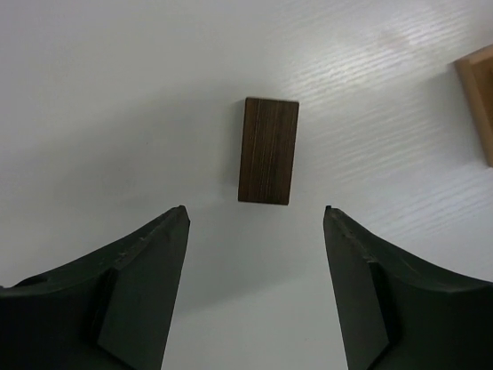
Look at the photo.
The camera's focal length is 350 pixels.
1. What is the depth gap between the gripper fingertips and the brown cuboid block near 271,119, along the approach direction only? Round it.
6 cm
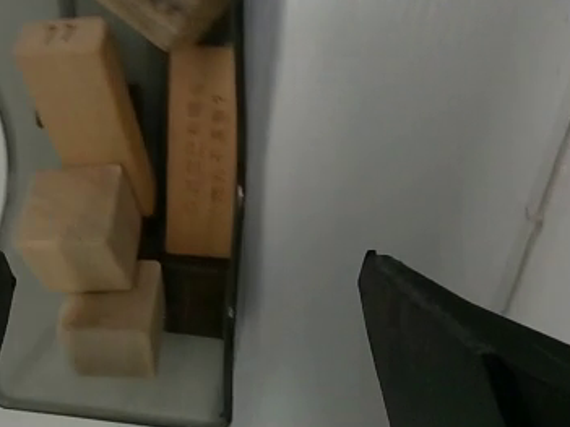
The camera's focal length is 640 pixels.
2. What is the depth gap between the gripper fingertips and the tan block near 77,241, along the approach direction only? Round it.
3 cm
